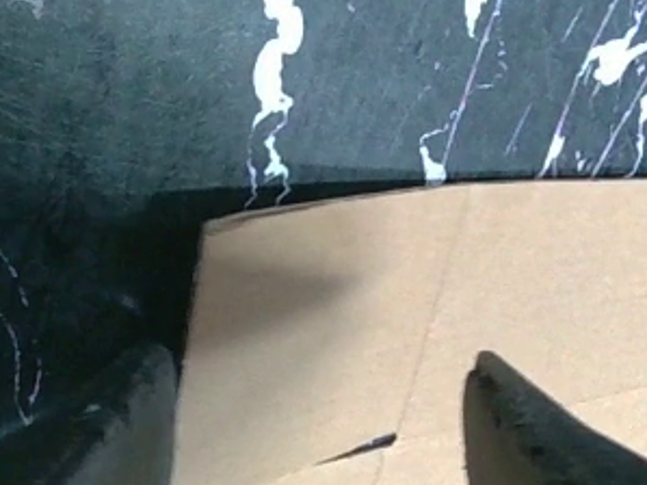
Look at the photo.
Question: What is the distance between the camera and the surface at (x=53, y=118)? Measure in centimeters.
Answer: I'd estimate 12.6 centimeters.

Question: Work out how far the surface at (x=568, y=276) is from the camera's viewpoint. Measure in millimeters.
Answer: About 204 millimeters.

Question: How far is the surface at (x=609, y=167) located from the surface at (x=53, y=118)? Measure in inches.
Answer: That's roughly 4.7 inches.

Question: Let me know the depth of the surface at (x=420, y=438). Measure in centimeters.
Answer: The surface at (x=420, y=438) sits about 20.0 centimeters away.

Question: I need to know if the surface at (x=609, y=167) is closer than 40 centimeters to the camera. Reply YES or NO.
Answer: YES.

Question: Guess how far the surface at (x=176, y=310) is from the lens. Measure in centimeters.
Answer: About 15.1 centimeters from the camera.

